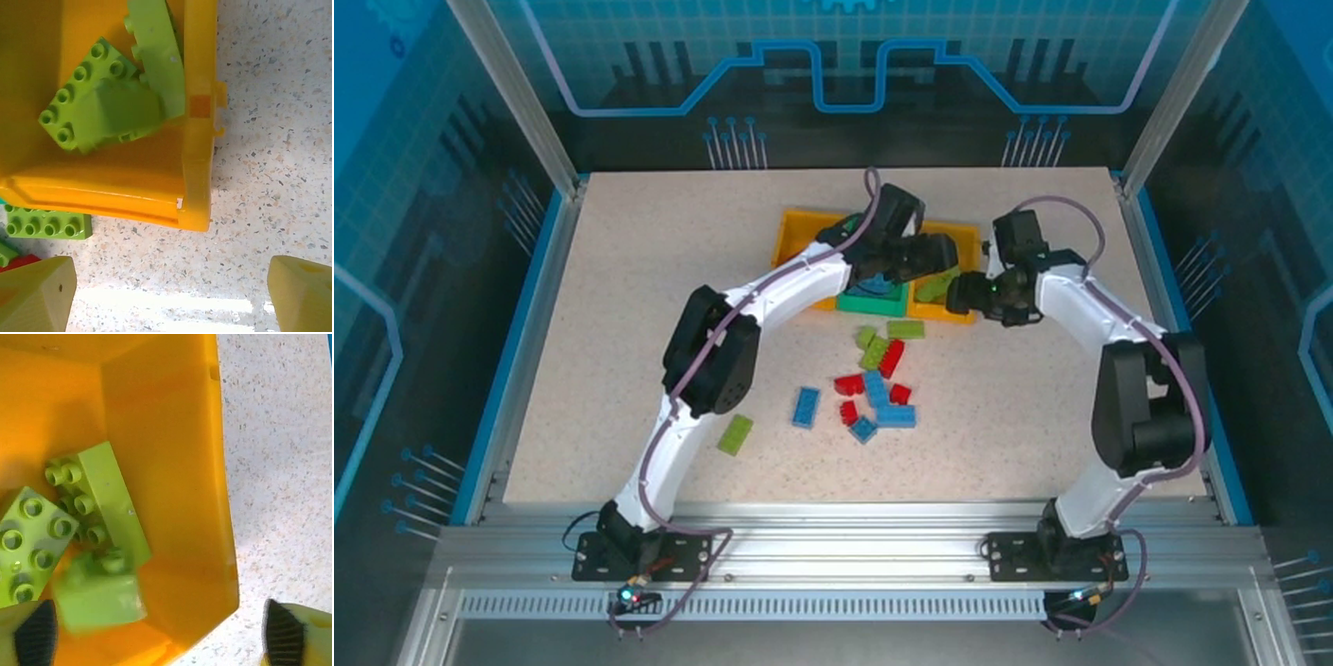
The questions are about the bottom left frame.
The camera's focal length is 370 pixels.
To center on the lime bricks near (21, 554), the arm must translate left.
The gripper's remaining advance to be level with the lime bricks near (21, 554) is 55 mm.
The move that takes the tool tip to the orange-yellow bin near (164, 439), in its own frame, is 2 mm to the right, 9 mm up and 108 mm forward.
